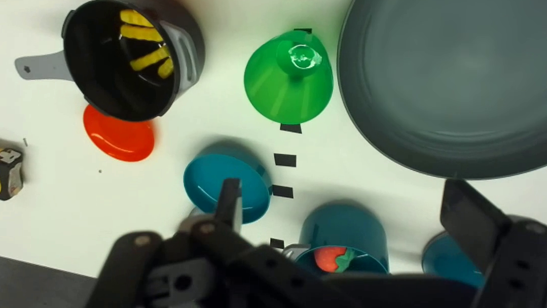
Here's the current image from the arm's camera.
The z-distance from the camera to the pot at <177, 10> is 35 centimetres.
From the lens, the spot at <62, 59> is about 36 centimetres away.
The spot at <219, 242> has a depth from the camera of 11 centimetres.
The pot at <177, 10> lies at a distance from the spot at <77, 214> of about 42 centimetres.
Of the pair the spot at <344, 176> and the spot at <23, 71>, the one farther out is the spot at <344, 176>.
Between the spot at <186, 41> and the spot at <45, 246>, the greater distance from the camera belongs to the spot at <45, 246>.
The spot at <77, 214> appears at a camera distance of 61 centimetres.
